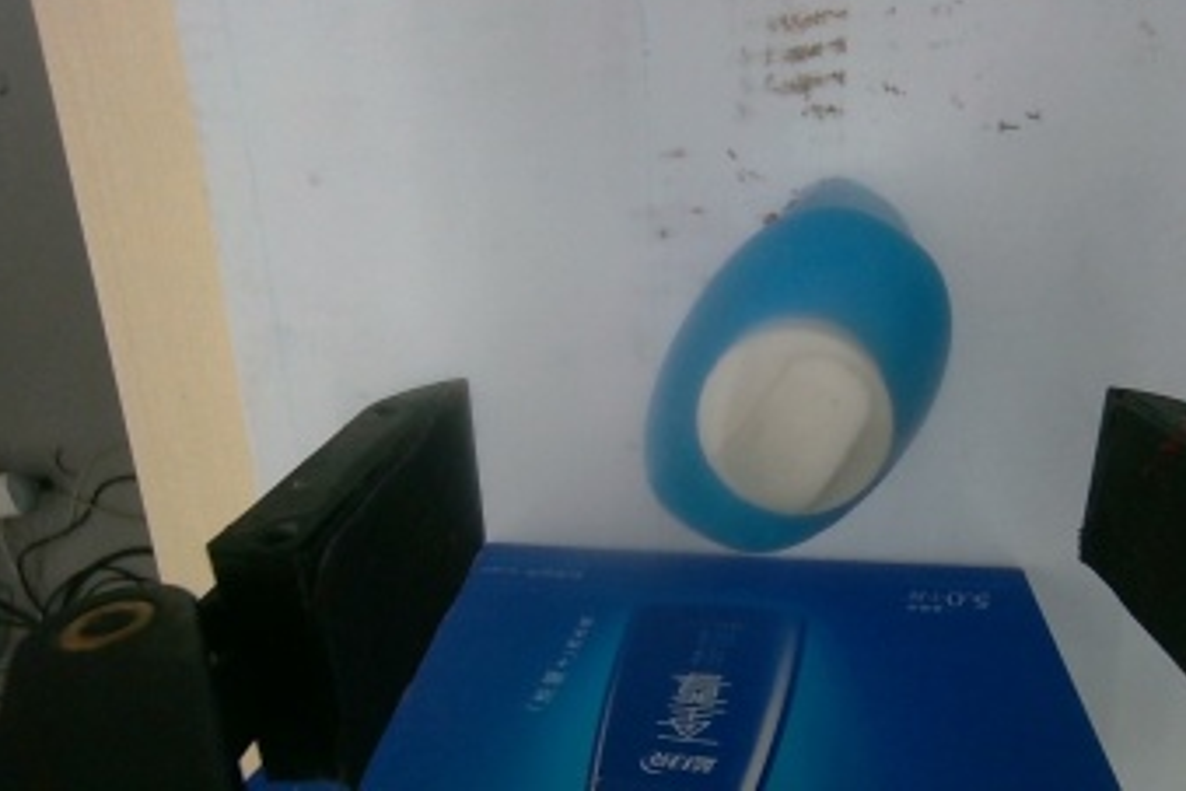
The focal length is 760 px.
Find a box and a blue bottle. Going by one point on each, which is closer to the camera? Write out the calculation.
Box: pixel (634, 670), depth ≈ 27.0 cm
Blue bottle: pixel (802, 365), depth ≈ 12.0 cm
Depths: 12.0 < 27.0
Closer to the camera: blue bottle
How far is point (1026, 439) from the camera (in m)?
0.313
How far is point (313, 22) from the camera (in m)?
0.314
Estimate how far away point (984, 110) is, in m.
0.286
